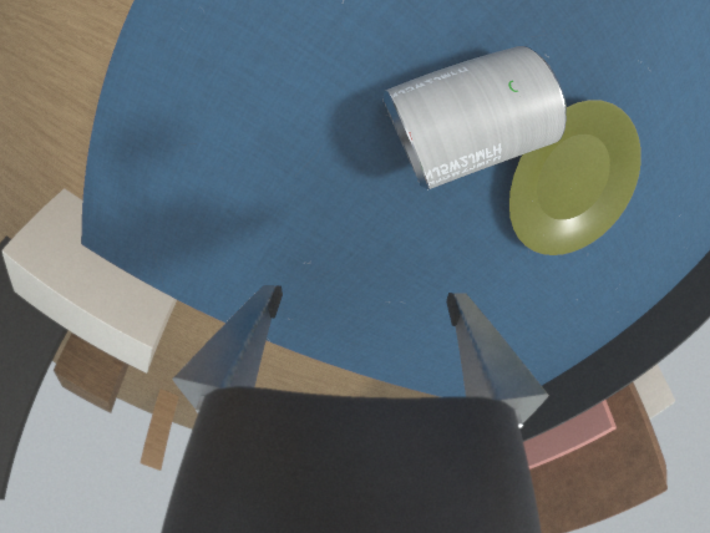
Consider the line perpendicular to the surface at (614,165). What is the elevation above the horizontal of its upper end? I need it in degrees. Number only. 69
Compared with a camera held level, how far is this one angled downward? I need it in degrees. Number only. 48
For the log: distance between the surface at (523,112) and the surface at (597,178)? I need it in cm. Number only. 18.6
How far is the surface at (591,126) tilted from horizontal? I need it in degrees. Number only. 23
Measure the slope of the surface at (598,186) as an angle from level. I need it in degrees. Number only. 1
